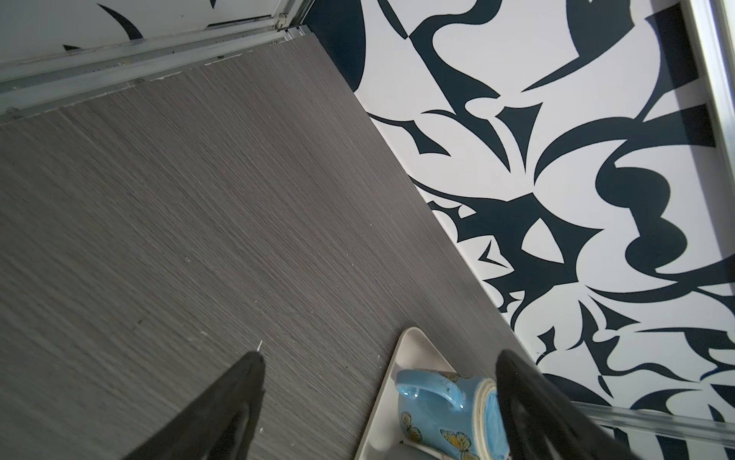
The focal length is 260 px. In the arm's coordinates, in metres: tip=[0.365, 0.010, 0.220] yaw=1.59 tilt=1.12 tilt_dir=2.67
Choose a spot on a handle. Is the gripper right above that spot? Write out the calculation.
Handle: pixel (412, 380)
Going straight down, the gripper lands at: (216, 359)
Gap right in the image ≈ 0.202 m
Gap up in the image ≈ -0.024 m
Image right, in the arm's axes = (cos(yaw), sin(yaw)) = (cos(1.59), sin(1.59)) = (-0.019, 1.000)
Image up, in the arm's axes = (-sin(yaw), cos(yaw)) = (-1.000, -0.019)
Move = gap right * image right + gap up * image up = 0.202 * (-0.019, 1.000) + (-0.024) * (-1.000, -0.019) = (0.020, 0.202) m
New position = tip + move = (0.365, 0.010) + (0.020, 0.202) = (0.385, 0.212) m
Length of the move = sqrt(0.020^2 + 0.202^2) = 0.203 m
Lined up (within 0.02 m)? 0.203 >= 0.02, so no
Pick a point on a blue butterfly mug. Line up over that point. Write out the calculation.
Blue butterfly mug: pixel (450, 419)
Going straight down, the gripper lands at: (216, 359)
Gap right in the image ≈ 0.227 m
Gap up in the image ≈ -0.058 m
Image right, in the arm's axes = (cos(yaw), sin(yaw)) = (cos(1.59), sin(1.59)) = (-0.019, 1.000)
Image up, in the arm's axes = (-sin(yaw), cos(yaw)) = (-1.000, -0.019)
Move = gap right * image right + gap up * image up = 0.227 * (-0.019, 1.000) + (-0.058) * (-1.000, -0.019) = (0.054, 0.228) m
New position = tip + move = (0.365, 0.010) + (0.054, 0.228) = (0.419, 0.238) m
Length of the move = sqrt(0.054^2 + 0.228^2) = 0.234 m
Lined up to begin with (within 0.02 m)? 0.234 >= 0.02, so no
